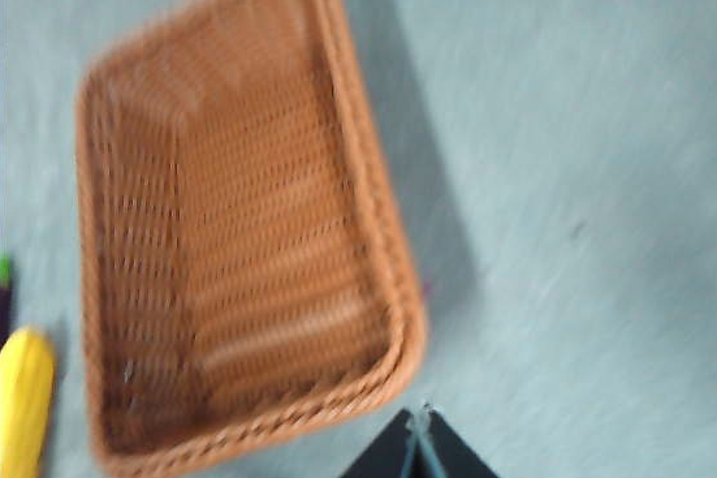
The corn cob - right of the hand or not? (yes/no)

No

I need the approach-axis distance from the fingertips to the corn cob. (Unit: mm)

About 213 millimeters

